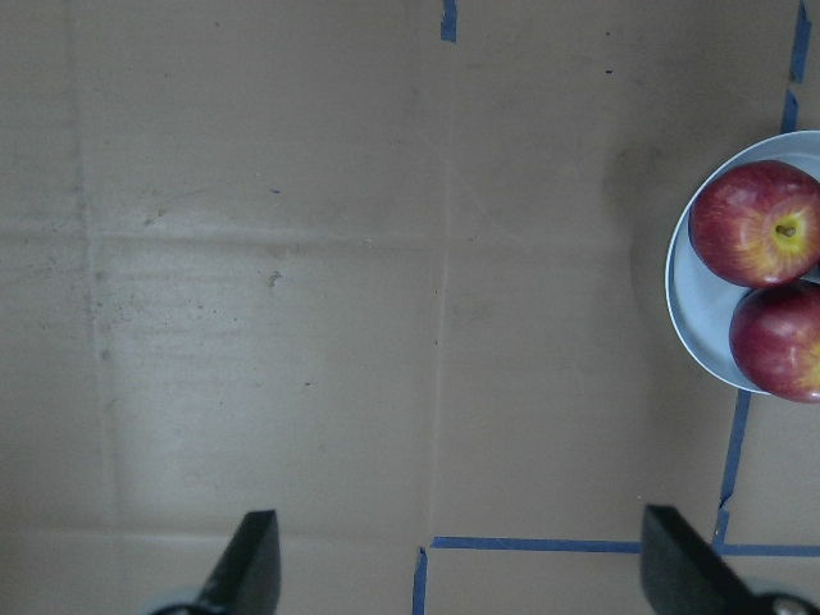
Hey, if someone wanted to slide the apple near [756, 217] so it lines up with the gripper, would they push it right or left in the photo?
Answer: Left
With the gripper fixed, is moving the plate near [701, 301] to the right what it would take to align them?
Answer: Nope
